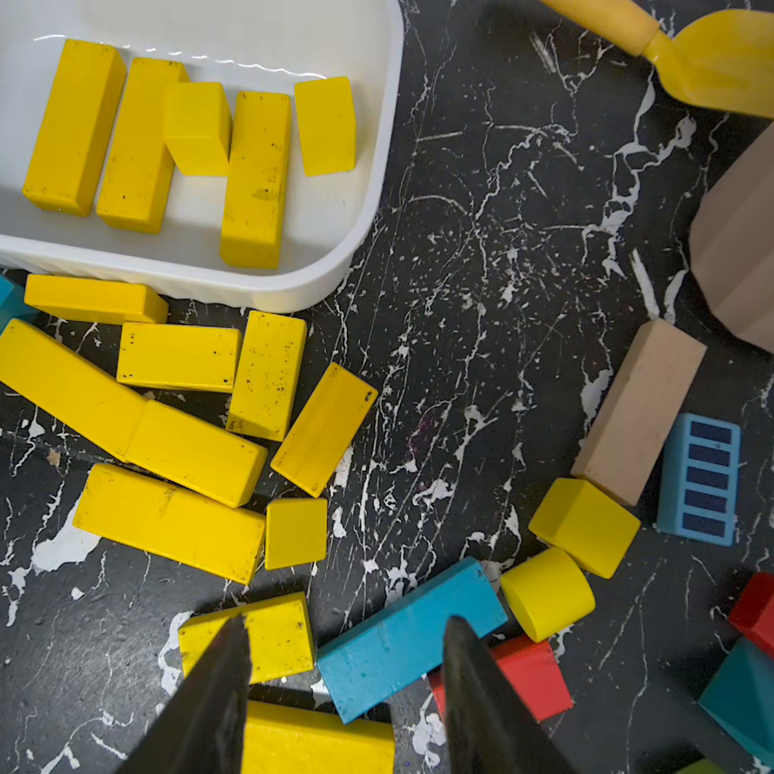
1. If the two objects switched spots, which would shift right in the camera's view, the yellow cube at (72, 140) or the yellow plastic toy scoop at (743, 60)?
The yellow cube.
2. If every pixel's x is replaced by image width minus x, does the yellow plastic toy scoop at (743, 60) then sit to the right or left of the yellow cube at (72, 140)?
Left.
